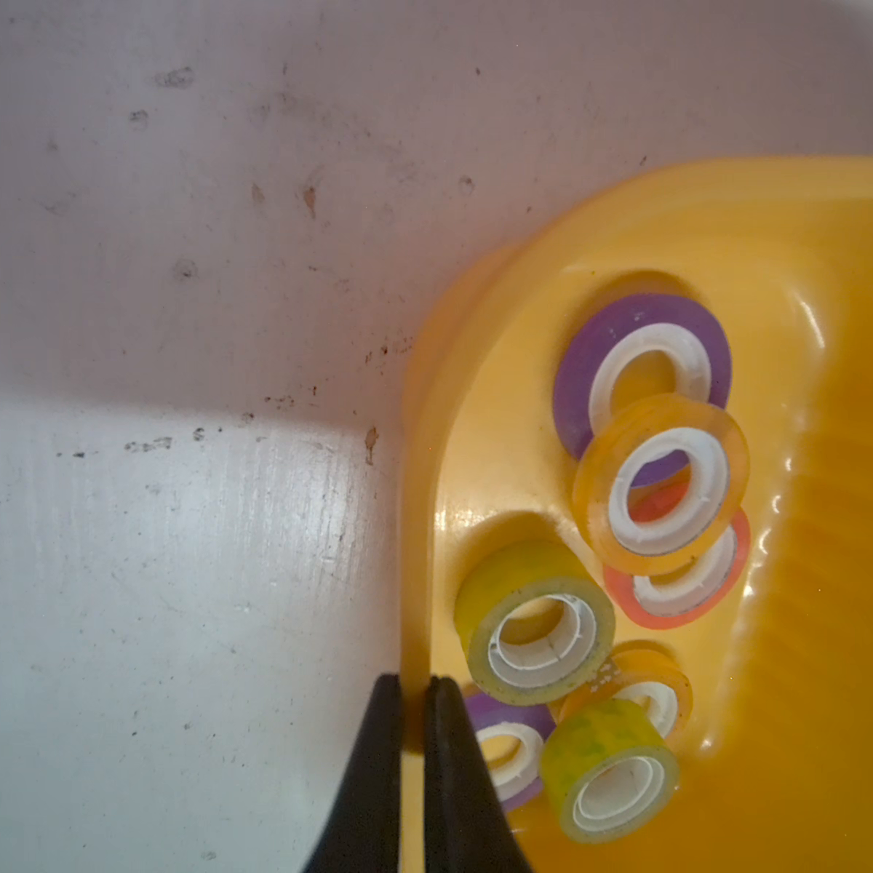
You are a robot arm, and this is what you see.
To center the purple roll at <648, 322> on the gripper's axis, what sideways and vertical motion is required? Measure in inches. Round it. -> 3in right; 2in up
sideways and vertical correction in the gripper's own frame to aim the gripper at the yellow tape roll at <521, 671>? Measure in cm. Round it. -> 4cm right; 5cm down
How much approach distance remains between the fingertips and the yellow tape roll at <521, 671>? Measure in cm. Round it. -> 5cm
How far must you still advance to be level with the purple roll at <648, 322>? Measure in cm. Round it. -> 7cm
